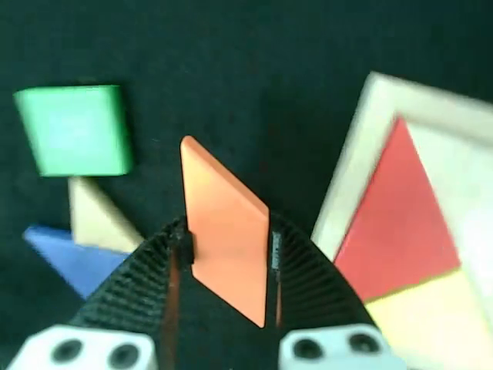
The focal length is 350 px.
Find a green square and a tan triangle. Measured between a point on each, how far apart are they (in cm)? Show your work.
Green square: at (73, 130), depth ≈ 14.7 cm
Tan triangle: at (97, 220), depth ≈ 16.6 cm
Offset in the image plane ≈ 4.0 cm
Depth offset = 16.6 - 14.7 = 1.9 cm
Straight-line distance = √(offset in the image plane² + depth offset²) = √(4.0² + 1.9²) = 4.4 cm
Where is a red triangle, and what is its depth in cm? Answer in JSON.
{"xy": [400, 207], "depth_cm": 15.1}
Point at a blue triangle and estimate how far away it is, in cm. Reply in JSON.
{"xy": [65, 255], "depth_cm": 17.5}
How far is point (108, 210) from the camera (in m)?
0.164
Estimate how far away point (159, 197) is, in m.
0.163
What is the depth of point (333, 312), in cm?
8.6
